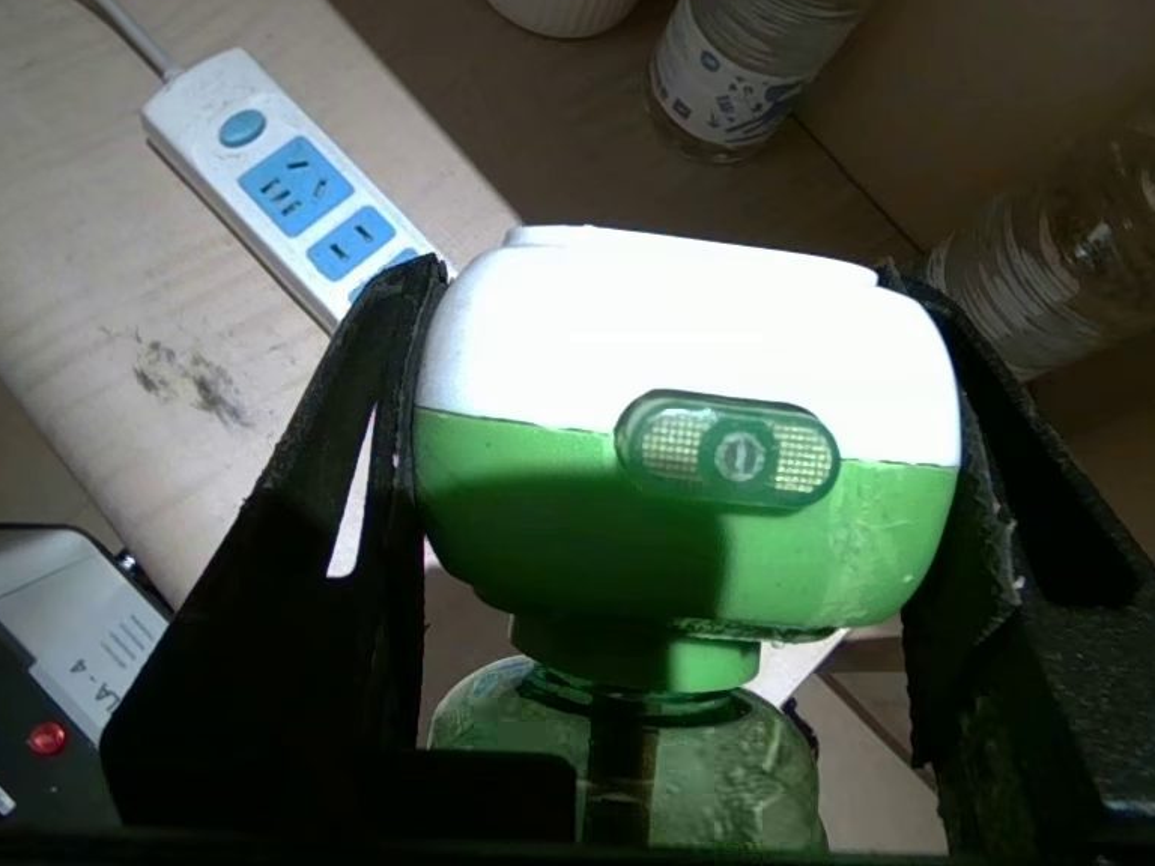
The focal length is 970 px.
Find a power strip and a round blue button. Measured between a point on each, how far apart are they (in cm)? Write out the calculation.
Power strip: at (312, 217), depth ≈ 38.9 cm
Round blue button: at (245, 124), depth ≈ 39.5 cm
Gap in the image plane ≈ 4.8 cm
Depth gap = 39.5 - 38.9 = 0.6 cm
Total distance = √(gap in the image plane² + depth gap²) = √(4.8² + 0.6²) = 4.8 cm
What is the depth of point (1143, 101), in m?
0.333
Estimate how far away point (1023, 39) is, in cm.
35.6
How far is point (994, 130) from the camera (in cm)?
39.3
